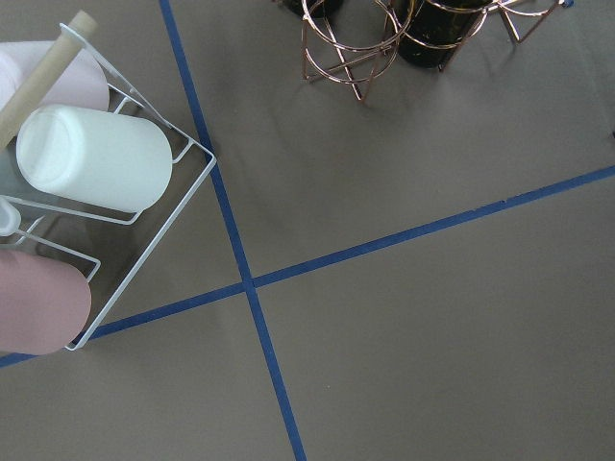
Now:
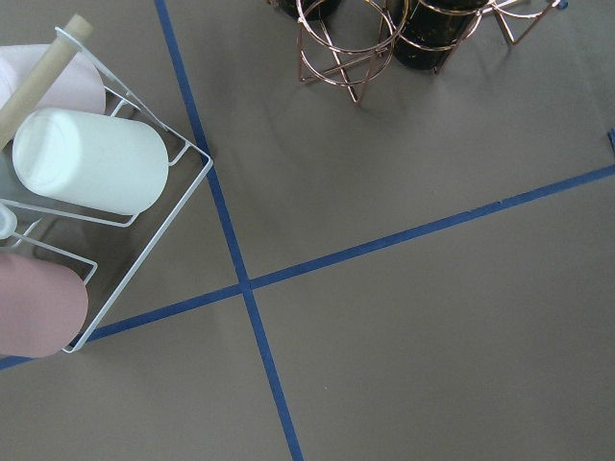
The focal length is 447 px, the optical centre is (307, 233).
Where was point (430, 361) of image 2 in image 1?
[434, 360]
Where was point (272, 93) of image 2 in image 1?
[276, 91]
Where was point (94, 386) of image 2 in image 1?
[97, 384]
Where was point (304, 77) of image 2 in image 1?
[308, 74]
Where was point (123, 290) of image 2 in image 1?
[126, 288]
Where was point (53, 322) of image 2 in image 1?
[56, 319]
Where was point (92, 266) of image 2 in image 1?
[95, 264]
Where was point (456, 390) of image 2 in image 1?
[460, 389]
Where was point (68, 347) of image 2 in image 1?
[71, 344]
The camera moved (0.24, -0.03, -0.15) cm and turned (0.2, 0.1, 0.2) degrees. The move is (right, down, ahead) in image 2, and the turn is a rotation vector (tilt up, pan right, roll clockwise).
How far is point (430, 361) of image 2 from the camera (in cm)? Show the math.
In image 1: (434, 360)
Lens distortion: small
With the camera's turn undone = (434, 360) rotated by (-0.2, -0.1, -0.2) degrees = (434, 361)
Disparity in x = 434 − 430 = 4 px, too small to triangulate
Depth by eye ≈ 43.3 cm
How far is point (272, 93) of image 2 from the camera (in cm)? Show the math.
In image 1: (276, 91)
Lens distortion: small
With the camera's turn undone = (276, 91) rotated by (-0.2, -0.1, -0.2) degrees = (275, 93)
Disparity in x = 275 − 272 = 3 px, too small to triangulate
Depth by eye ≈ 45.2 cm
